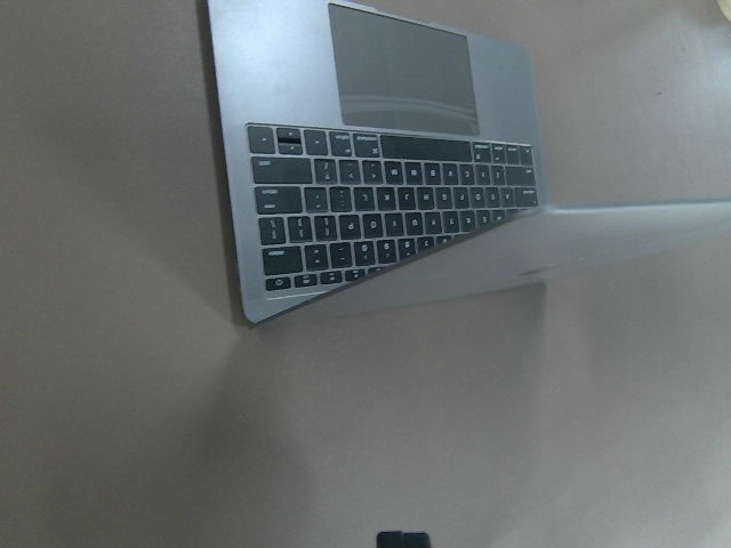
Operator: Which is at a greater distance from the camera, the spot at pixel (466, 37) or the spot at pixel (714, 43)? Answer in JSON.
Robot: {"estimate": "spot at pixel (714, 43)"}
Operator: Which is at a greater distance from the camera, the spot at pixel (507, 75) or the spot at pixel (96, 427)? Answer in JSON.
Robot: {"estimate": "spot at pixel (507, 75)"}
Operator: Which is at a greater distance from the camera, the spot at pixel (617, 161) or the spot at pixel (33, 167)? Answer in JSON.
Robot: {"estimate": "spot at pixel (617, 161)"}
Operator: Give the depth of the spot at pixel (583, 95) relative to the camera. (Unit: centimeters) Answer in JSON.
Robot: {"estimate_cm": 55.3}
